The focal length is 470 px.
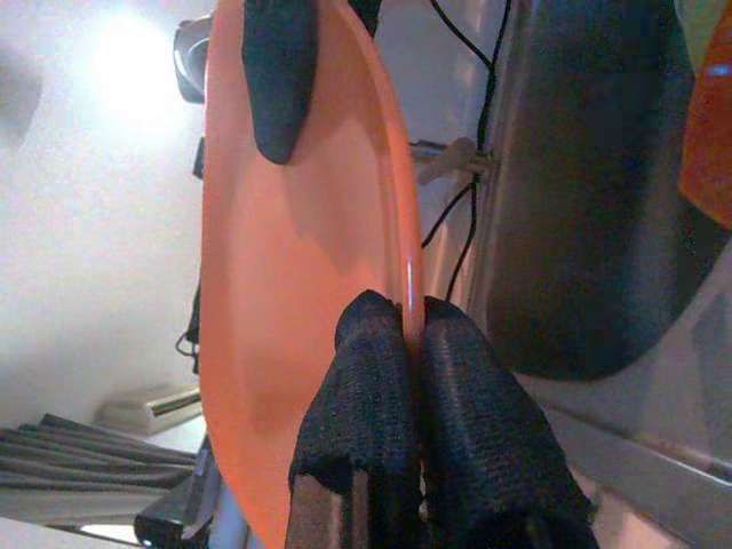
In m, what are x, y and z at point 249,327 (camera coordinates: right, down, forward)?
(-0.055, 0.023, 0.219)

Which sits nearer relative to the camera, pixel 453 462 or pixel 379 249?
pixel 453 462

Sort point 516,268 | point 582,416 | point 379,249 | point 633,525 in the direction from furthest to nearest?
point 516,268 → point 582,416 → point 633,525 → point 379,249

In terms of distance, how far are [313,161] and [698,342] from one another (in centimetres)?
13.8

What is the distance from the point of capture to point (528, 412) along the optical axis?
0.07 metres

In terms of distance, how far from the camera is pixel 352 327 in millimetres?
84

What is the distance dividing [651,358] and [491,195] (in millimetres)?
374

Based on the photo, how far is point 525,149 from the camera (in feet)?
1.62

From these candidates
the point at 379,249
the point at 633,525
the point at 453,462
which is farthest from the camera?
the point at 633,525

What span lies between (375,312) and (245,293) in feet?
0.49

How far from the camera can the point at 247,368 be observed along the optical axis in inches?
8.68

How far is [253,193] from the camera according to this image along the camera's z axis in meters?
0.21

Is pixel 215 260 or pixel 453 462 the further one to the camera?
pixel 215 260

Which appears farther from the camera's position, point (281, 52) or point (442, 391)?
point (281, 52)

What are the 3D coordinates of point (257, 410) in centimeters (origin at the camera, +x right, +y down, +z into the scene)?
(-5.0, 5.9, 21.0)

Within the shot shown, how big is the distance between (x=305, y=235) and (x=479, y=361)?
11.3 centimetres

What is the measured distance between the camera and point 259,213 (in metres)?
0.21

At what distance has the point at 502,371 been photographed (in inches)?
2.77

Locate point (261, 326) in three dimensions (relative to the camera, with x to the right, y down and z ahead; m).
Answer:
(-0.048, 0.021, 0.210)

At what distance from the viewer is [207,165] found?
0.23 metres

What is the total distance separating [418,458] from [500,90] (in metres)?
0.59

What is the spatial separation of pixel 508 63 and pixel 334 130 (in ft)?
1.55

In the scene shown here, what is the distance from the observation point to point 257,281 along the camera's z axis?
0.21 m
